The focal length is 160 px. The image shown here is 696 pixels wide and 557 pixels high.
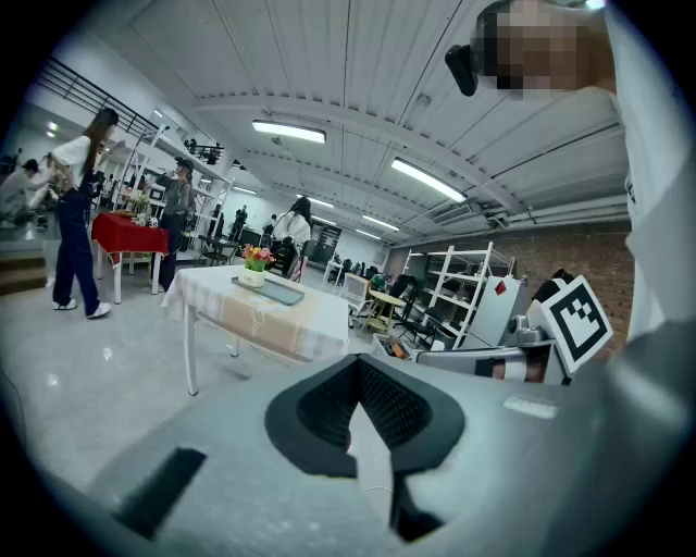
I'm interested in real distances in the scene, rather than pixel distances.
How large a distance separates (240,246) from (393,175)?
11.249 ft

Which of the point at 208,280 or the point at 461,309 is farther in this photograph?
the point at 461,309

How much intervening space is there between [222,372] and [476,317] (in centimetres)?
281.4

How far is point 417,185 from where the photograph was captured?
2854mm

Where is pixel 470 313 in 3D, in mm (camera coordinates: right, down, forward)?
(1649, 554, 1969)

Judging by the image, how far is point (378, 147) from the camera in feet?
7.143

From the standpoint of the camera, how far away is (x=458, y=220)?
2897 millimetres

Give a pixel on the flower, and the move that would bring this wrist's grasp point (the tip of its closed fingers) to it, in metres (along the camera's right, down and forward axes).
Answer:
(253, 264), offset (-0.481, -0.099, 0.610)

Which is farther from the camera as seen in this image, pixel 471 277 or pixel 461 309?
pixel 461 309

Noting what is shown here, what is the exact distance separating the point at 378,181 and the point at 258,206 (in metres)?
4.034

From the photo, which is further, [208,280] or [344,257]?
[344,257]

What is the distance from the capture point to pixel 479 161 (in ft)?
5.205

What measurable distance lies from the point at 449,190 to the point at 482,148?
735 mm

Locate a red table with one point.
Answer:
(129, 232)

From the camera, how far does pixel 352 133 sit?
1991mm

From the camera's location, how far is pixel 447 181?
2297 millimetres

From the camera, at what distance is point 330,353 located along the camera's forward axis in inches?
22.28

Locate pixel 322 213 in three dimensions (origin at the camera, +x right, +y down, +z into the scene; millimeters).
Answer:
(-977, -1993, 5152)

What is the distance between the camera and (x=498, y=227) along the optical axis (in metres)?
2.313
